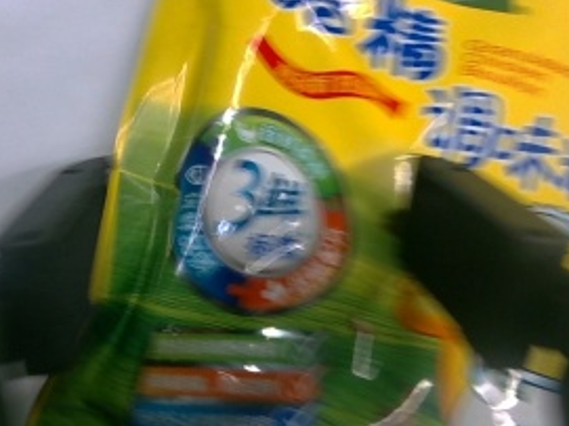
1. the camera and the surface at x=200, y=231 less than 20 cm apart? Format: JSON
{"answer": true}
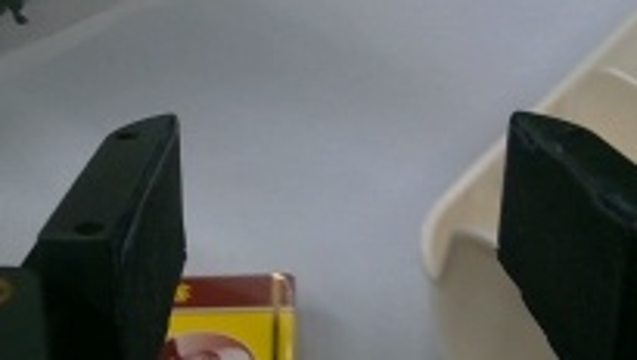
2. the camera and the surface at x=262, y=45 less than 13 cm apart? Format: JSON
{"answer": false}
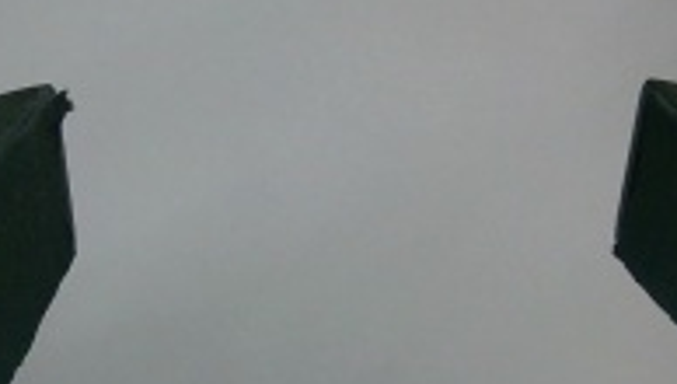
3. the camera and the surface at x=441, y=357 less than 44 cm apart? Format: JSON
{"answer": true}
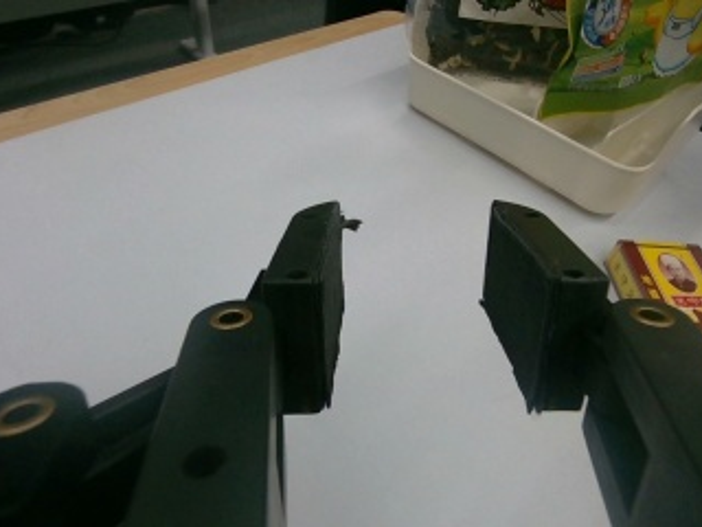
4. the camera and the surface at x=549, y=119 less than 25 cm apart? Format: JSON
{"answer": false}
